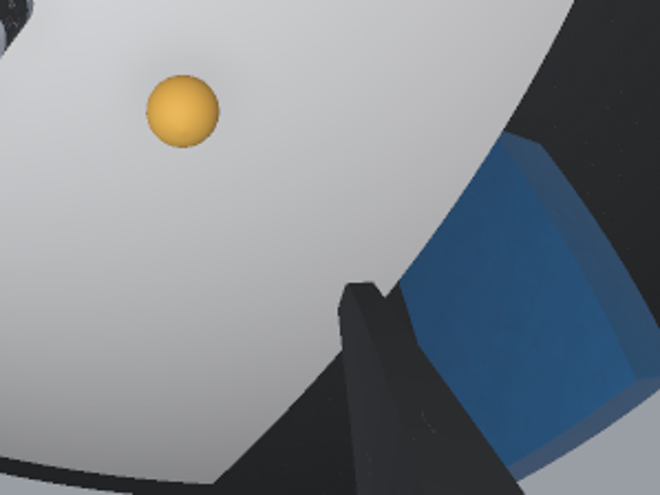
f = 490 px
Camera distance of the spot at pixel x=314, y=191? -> 48.2 cm
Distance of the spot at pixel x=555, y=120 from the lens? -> 151.8 cm
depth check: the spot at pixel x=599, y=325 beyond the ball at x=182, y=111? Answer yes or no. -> yes
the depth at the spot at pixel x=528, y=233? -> 127.2 cm
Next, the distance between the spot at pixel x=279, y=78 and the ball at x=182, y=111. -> 9.4 cm
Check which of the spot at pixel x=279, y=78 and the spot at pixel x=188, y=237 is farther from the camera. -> the spot at pixel x=188, y=237
